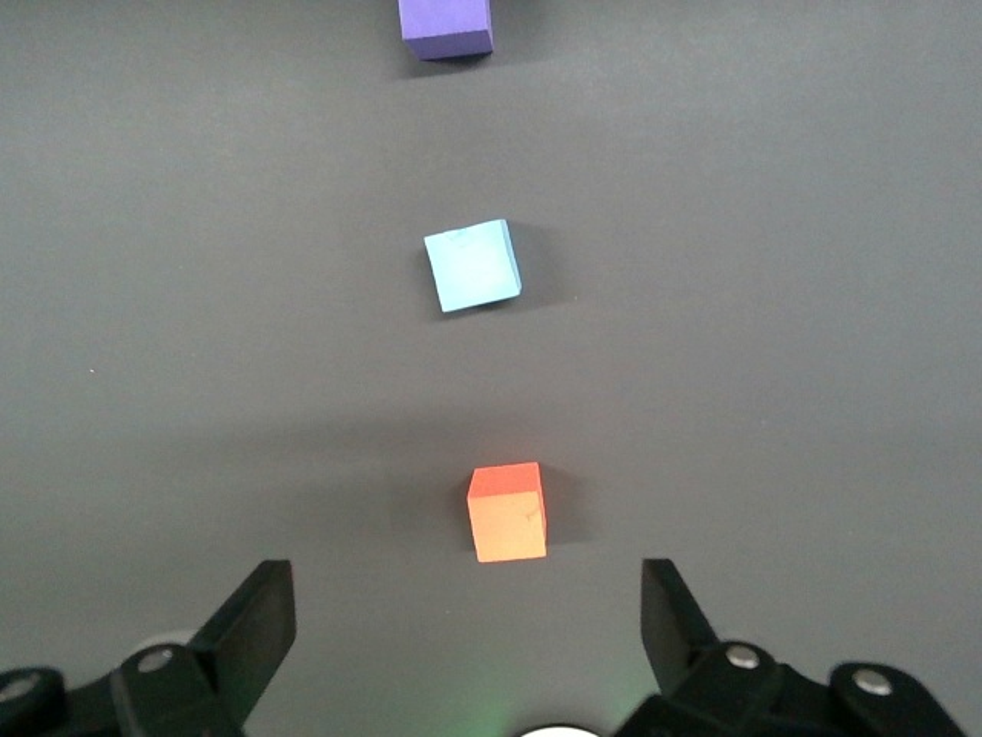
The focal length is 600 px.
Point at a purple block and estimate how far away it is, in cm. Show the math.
Location: (447, 26)
Endpoints: (401, 30), (491, 30)
Size in the image = 491 − 401 = 90 px
True size ≈ 6.3 cm
Distance from the camera = focal length × true size / size in the image = 600 × 6.3 / 90 = 42.0 cm
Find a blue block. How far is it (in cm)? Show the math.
Location: (471, 264)
Endpoints: (433, 276), (514, 256)
Size in the image = √((514 − 433)² + (276 − 256)²) = 83 px
True size ≈ 6.2 cm
Distance from the camera = focal length × true size / size in the image = 600 × 6.2 / 83 = 44.8 cm
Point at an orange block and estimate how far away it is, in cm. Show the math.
Location: (510, 513)
Endpoints: (502, 466), (512, 561)
Size in the image = √((512 − 502)² + (561 − 466)²) = 96 px
True size ≈ 8.2 cm
Distance from the camera = focal length × true size / size in the image = 600 × 8.2 / 96 = 51.2 cm
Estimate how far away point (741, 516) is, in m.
0.55
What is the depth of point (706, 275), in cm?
49.4
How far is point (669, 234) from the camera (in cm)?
48.9
